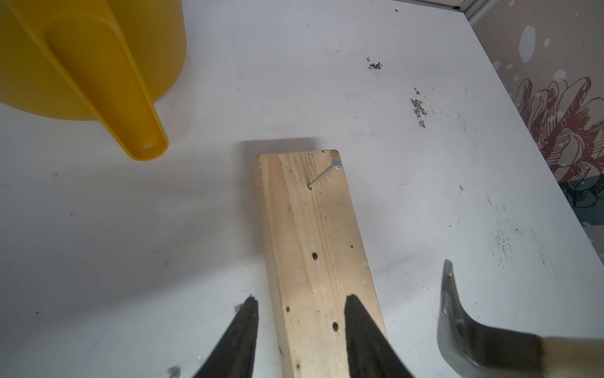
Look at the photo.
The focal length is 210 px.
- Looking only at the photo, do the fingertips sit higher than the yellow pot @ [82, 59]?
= no
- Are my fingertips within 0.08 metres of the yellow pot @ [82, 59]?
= no
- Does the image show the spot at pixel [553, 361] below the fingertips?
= yes
